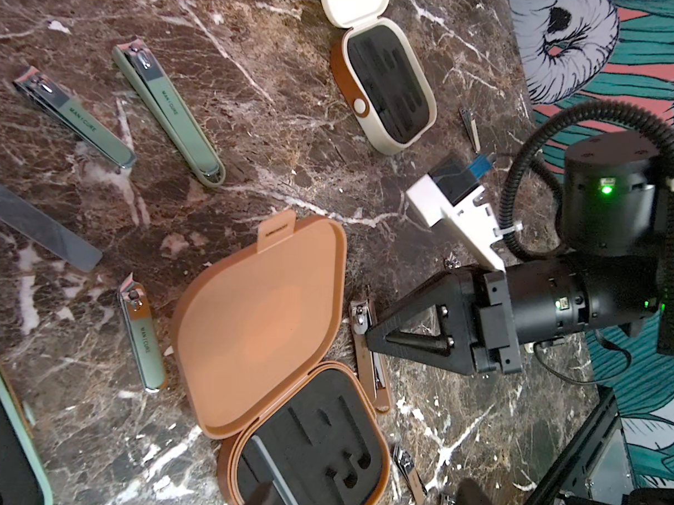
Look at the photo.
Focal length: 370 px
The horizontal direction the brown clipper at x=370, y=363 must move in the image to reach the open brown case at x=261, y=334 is left.
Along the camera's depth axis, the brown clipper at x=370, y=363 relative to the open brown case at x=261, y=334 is farther.
